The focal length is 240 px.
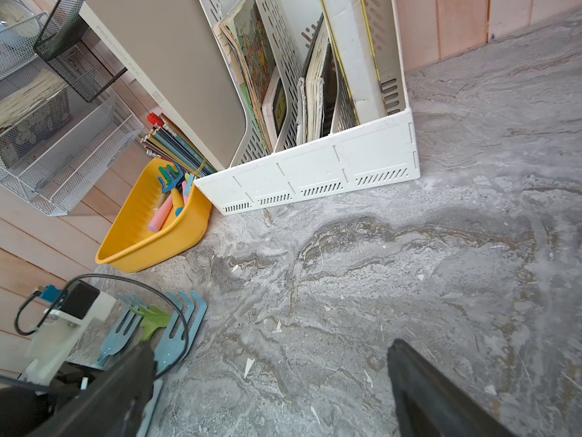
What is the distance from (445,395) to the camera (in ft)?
0.229

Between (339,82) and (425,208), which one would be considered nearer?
(425,208)

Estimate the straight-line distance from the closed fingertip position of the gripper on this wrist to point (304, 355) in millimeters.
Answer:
179

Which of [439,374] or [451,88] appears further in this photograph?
[451,88]

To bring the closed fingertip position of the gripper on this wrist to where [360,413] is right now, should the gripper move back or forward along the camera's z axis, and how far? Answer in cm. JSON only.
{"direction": "forward", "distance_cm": 11.2}

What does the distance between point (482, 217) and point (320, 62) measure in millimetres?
247

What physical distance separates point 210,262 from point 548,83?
1.664ft

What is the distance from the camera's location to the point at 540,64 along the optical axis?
13.16 inches

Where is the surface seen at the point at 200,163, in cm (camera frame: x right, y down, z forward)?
(-14.8, -8.3, 38.4)

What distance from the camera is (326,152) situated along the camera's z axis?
12.34 inches

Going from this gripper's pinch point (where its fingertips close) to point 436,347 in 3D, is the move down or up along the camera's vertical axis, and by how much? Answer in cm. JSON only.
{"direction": "down", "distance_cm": 5.0}

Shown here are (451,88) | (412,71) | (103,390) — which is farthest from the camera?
(412,71)

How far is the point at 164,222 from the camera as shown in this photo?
573 millimetres

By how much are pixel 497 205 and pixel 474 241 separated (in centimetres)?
4.5

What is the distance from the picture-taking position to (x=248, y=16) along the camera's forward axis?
314 millimetres

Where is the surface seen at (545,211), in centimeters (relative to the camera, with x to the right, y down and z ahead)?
(22.6, -0.6, 23.6)

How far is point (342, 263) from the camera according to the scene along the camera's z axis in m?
0.295

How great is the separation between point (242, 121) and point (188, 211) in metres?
0.177

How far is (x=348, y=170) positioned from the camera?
32.8 centimetres

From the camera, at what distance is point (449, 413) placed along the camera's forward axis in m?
0.067

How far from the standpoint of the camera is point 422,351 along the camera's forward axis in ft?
0.702

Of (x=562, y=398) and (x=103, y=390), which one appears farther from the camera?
(x=562, y=398)

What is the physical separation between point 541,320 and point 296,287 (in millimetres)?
210

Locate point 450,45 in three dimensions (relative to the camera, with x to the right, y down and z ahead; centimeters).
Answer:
(28.1, -28.7, 45.2)

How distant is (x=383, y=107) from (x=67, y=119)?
2.677 feet

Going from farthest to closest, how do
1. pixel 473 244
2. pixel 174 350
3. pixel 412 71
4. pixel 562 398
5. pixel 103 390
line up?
pixel 412 71 → pixel 174 350 → pixel 473 244 → pixel 562 398 → pixel 103 390

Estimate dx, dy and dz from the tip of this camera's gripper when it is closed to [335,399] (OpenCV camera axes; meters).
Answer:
(0.045, 0.099, 0.125)
